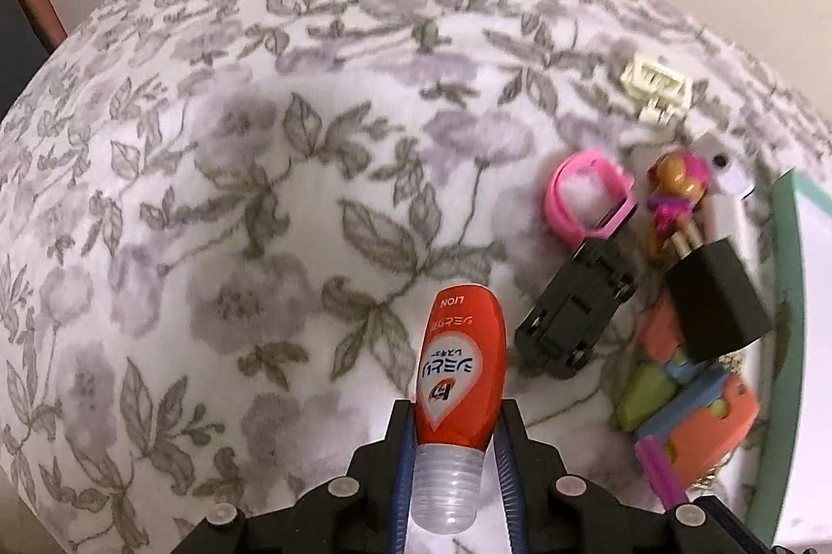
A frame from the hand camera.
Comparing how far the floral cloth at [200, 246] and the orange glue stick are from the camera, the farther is the floral cloth.
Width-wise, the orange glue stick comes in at 1.0 in.
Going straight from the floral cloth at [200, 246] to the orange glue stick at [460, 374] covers 6.9 in.
